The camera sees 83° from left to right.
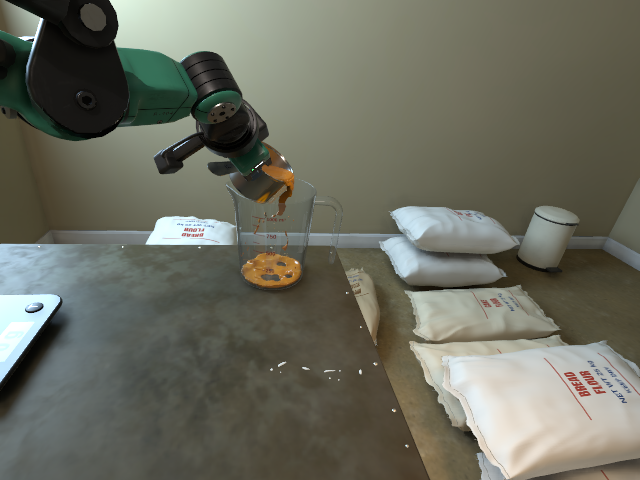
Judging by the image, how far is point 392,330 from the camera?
5.564ft

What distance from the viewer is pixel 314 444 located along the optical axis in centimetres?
33.9

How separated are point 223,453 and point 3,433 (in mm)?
195

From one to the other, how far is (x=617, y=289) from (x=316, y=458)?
2.66 m

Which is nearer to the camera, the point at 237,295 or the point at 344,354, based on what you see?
the point at 344,354

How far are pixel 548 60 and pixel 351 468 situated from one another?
2428mm

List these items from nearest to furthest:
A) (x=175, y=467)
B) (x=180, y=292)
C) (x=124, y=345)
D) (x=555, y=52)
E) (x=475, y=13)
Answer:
(x=175, y=467), (x=124, y=345), (x=180, y=292), (x=475, y=13), (x=555, y=52)

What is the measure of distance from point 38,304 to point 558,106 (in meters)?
2.62

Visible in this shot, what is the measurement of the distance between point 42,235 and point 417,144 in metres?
2.14

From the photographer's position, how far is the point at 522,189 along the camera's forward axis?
239.7 cm

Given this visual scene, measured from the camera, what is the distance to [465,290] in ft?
5.92

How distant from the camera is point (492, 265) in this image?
2.01 metres

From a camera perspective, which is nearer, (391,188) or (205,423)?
(205,423)

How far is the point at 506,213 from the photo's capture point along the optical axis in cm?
246.8

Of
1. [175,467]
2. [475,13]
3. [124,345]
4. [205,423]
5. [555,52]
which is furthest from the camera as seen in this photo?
[555,52]

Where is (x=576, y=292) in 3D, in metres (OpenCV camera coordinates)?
(1.535, 0.314, 2.161)

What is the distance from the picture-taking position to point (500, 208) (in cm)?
244.0

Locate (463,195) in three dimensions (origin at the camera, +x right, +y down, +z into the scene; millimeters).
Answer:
(932, -289, 2343)

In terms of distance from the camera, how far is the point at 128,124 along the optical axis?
9.57 inches

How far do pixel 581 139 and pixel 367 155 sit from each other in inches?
55.23

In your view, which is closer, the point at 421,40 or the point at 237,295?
the point at 237,295

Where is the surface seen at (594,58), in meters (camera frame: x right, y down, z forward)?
(1.564, -1.034, 2.057)

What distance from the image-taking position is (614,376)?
118.7 centimetres
